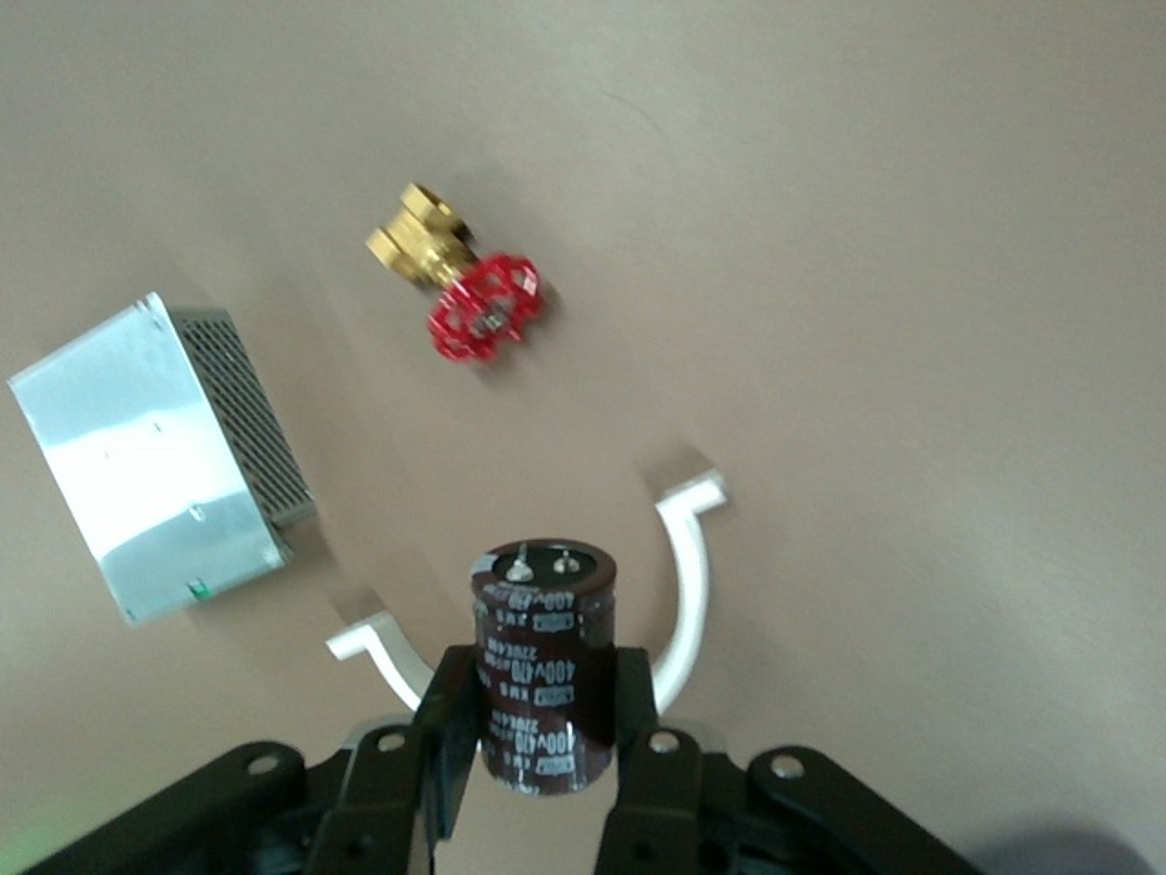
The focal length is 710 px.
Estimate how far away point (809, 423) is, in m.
0.294
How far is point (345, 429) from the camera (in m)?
0.340
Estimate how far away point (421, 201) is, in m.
0.290
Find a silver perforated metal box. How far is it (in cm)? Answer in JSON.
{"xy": [153, 454], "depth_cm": 32.0}
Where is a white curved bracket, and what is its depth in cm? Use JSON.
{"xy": [687, 580], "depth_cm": 29.1}
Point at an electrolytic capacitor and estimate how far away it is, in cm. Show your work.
Pixel: (543, 662)
Edges: (543, 540), (543, 795)
Span in the image = 795 − 540 = 255 px
True span ≈ 5.4 cm
Distance from the camera = focal length × true span ÷ span in the image = 710 × 5.4 ÷ 255 = 15.0 cm
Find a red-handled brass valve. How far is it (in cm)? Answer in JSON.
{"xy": [465, 303], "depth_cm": 27.1}
